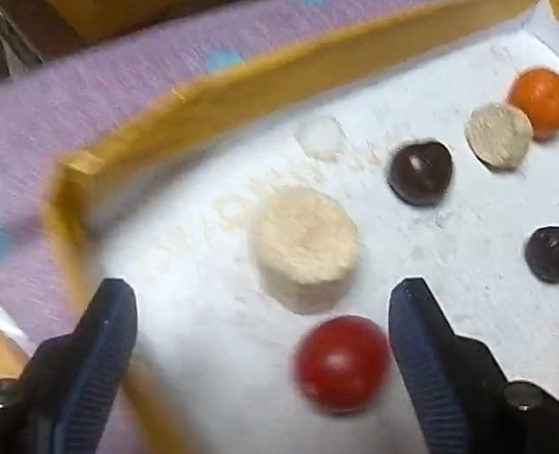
what depth is the spot at (333, 211) at
16.9 cm.
Compute the depth of the spot at (519, 237) in camera coordinates.
21.7 cm.
What is the true 3D distance from the spot at (426, 185) to the spot at (75, 165)?
12.9 cm.
The spot at (10, 206): less than 7 cm from camera? Return a boolean.
False
Distance from camera to the spot at (75, 165): does it exceed 23 cm? Return a boolean.
False
Depth to the spot at (426, 185), please.
20.2 cm.
Give me the depth of the spot at (179, 452).
12.2 cm.
